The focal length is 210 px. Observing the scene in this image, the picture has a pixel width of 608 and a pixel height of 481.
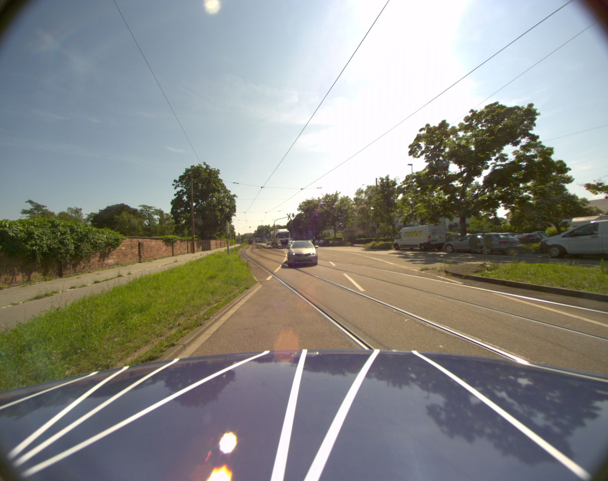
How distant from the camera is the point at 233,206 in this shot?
4219cm

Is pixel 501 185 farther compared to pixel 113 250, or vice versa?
pixel 501 185

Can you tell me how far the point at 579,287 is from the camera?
5.02 metres

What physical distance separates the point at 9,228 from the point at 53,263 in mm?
2613

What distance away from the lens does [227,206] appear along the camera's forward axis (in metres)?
41.3

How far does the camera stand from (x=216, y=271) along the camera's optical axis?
9.59 meters

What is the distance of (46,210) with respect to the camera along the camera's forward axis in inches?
2949

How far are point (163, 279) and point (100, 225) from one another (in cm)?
8899

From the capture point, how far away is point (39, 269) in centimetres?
894

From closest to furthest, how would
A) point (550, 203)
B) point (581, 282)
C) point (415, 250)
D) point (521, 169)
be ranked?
point (581, 282) → point (521, 169) → point (415, 250) → point (550, 203)

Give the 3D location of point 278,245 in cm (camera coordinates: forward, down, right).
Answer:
(4268, 58, -528)

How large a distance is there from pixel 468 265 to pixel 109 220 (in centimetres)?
9802

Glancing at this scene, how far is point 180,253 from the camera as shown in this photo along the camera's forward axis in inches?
1025

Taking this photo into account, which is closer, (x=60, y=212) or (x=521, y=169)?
(x=521, y=169)

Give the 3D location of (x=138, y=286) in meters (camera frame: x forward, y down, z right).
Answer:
(7.18, 1.45, -5.60)

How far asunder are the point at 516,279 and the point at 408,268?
14.9ft

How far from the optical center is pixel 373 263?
12.9m

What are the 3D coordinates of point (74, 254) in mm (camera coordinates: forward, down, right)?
(10174, 534, -10987)

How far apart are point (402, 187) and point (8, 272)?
2582 centimetres

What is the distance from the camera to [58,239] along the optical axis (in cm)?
938

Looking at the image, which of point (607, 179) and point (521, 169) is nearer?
point (607, 179)

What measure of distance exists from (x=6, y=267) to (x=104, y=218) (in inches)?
3385

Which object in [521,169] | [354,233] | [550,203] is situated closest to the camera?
[521,169]
